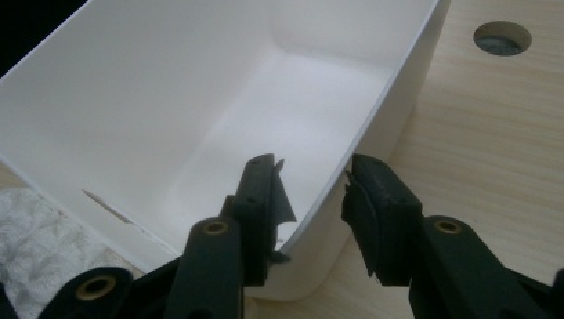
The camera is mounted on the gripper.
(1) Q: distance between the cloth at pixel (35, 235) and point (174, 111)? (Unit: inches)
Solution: 6.9 inches
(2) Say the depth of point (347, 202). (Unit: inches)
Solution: 3.8 inches
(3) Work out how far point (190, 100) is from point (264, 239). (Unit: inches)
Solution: 8.9 inches
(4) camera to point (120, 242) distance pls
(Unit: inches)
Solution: 5.5 inches
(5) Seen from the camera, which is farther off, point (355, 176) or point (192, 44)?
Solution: point (192, 44)
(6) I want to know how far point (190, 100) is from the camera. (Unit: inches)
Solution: 10.8 inches
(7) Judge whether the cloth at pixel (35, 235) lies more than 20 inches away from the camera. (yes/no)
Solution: no
